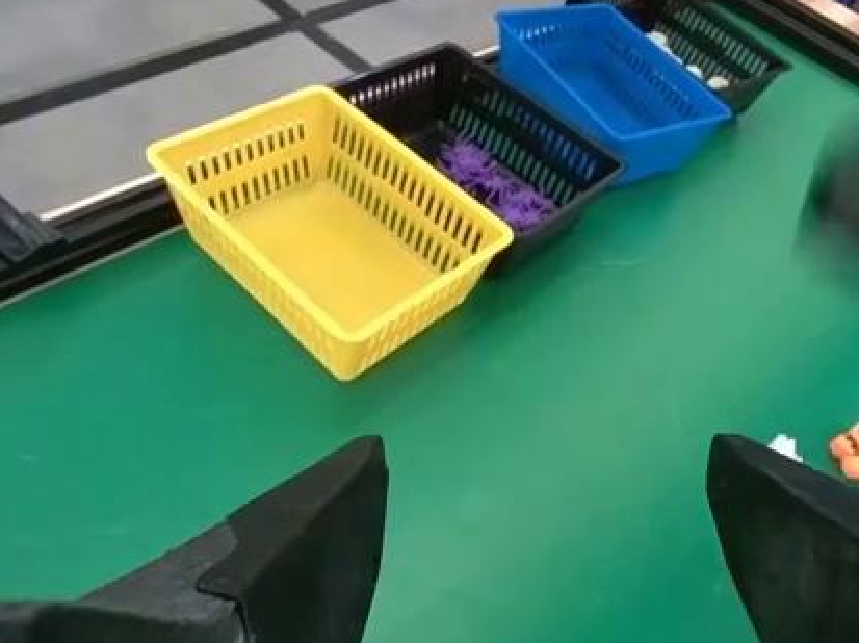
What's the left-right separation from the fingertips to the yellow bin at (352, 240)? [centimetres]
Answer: left 8.5
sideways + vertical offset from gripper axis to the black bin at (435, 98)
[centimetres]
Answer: left 4.4; up 6.0
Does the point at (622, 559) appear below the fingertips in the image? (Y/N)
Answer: Y
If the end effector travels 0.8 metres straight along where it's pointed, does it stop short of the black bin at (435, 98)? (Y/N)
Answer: N
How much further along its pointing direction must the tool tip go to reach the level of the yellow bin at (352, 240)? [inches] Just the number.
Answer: 10.8
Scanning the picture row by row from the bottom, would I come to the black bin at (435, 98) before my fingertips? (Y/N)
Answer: N
